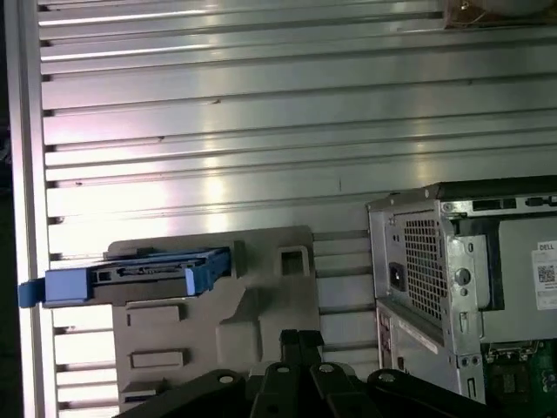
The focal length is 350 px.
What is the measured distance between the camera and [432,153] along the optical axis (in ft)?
1.246

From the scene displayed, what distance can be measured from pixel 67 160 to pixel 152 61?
0.146 metres

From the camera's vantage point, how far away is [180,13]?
38.7 cm

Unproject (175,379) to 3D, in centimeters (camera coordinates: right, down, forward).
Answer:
(-10.6, 17.4, 35.9)

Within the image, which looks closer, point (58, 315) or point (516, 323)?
point (516, 323)

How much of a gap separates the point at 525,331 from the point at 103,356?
38.6 cm

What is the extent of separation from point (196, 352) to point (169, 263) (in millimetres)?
178

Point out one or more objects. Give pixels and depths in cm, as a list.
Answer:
- disk (139,277): 21.9 cm

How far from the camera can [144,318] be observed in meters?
0.354

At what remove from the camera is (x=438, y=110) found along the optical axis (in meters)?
0.382

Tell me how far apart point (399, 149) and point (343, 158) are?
0.205ft

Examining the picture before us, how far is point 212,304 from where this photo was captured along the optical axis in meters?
0.364

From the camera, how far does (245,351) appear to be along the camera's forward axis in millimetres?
225

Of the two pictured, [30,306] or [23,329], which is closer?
[30,306]

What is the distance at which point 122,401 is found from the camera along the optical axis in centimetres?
33.6

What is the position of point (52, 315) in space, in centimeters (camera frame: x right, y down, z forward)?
(-24.5, 11.2, 37.4)

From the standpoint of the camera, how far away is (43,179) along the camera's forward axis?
37.8 cm

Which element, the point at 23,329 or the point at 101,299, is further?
the point at 23,329
